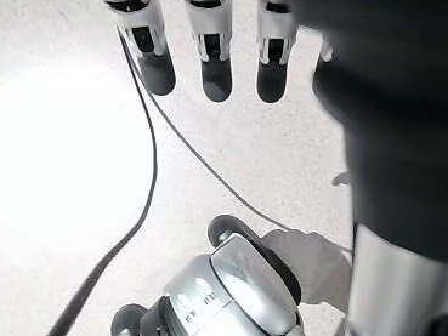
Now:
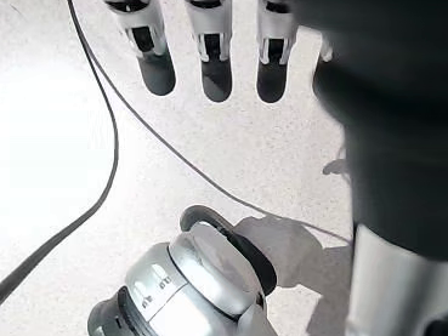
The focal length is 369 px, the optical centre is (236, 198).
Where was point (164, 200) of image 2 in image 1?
[193, 208]
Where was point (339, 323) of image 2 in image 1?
out of view
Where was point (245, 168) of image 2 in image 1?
[276, 180]
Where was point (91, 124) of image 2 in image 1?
[127, 128]
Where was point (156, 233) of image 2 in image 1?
[183, 240]
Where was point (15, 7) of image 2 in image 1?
[62, 12]
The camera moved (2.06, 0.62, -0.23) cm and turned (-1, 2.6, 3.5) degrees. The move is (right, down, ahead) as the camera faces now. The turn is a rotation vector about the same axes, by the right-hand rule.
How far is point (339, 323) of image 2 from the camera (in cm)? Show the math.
In image 1: out of view, so can't triangulate
Depth by eye ≈ 60.6 cm
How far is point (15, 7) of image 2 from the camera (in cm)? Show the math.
In image 1: (62, 12)
Lens distortion: too large to triangulate
Depth by eye ≈ 59.3 cm
